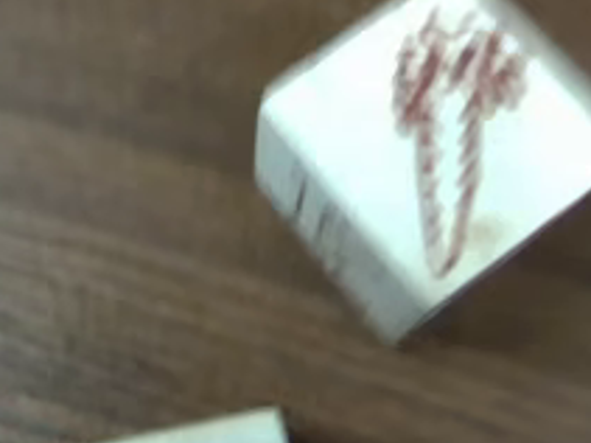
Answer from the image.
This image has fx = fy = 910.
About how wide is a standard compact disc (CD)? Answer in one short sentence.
A standard CD is about 12 centimetres wide.
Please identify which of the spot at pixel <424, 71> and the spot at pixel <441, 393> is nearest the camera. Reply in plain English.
The spot at pixel <424, 71> sits closer.
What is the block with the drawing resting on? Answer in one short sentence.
The block is resting on a brown surface with a wood-like grain.
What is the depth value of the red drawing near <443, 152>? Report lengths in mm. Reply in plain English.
Close to 105 mm.
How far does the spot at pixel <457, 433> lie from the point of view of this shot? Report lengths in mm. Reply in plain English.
I'd say 126 mm.
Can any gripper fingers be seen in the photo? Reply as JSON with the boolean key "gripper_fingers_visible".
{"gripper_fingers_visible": false}
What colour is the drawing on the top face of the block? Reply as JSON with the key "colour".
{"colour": "red"}
